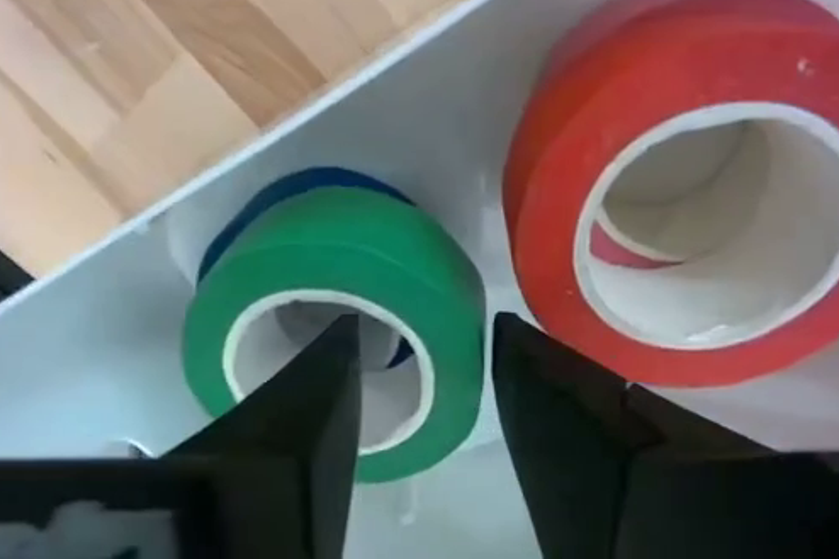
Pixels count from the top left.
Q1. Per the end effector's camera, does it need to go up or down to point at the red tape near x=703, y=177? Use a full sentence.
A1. Seen from the hand camera, aiming at the red tape near x=703, y=177 calls for a shift up.

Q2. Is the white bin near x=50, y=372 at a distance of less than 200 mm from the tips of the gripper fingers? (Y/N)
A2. Y.

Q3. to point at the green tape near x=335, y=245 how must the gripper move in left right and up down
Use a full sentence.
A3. The planar move that aligns the end effector with the green tape near x=335, y=245 is 19 mm to the left and 22 mm up.

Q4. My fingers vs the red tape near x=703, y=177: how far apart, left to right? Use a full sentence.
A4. To be in line with the red tape near x=703, y=177, the fingertips should slide 64 mm to the right.

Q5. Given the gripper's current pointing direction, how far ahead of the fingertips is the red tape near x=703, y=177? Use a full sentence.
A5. In the gripper's forward direction, the gap from the tips to the red tape near x=703, y=177 measures 31 mm.

